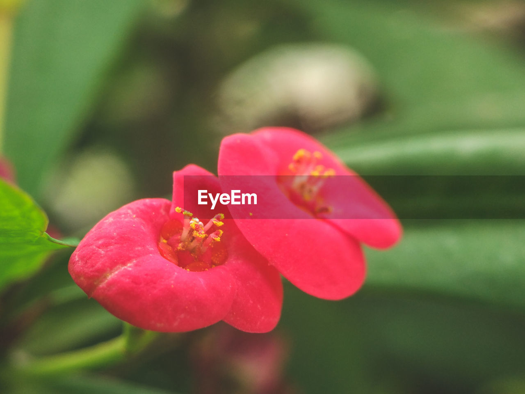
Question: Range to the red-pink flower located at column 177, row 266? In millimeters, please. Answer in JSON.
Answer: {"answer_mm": 48}

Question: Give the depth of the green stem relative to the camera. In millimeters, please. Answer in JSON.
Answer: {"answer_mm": 60}

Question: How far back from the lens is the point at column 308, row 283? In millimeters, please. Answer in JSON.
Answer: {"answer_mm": 50}

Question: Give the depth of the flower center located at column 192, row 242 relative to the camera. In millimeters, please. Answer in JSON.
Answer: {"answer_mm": 50}

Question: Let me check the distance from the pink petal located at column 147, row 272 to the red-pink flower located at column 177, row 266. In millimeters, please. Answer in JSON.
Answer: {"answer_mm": 4}

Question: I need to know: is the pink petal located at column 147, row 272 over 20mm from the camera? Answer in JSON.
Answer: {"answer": true}

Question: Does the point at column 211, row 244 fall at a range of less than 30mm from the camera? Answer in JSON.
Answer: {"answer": false}

